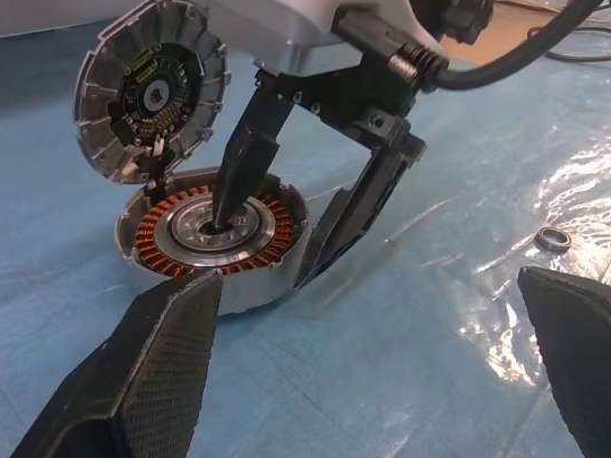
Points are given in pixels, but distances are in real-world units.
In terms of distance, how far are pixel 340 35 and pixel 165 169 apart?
0.144 metres

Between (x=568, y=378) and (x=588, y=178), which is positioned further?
(x=588, y=178)

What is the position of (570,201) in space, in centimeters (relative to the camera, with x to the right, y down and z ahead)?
(18.7, -1.9, 30.2)

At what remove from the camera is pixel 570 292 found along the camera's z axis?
0.252 ft

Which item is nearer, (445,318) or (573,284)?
(573,284)

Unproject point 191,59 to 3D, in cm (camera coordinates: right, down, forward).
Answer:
(-5.6, -8.5, 22.4)

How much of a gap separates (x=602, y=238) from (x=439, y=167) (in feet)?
0.394

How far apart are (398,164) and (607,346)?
127 mm

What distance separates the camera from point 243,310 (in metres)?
0.210

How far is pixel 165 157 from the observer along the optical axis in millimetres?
242

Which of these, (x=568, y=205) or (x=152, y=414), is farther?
(x=568, y=205)

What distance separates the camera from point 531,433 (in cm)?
17.0

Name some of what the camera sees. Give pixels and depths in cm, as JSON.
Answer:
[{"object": "lid", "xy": [153, 88], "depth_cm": 21.6}]

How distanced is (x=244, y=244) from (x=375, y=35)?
12.0 cm

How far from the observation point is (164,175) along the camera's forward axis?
0.803 ft

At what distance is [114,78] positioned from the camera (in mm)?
192

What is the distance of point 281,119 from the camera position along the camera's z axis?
20.9 cm

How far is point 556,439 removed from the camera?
0.168m
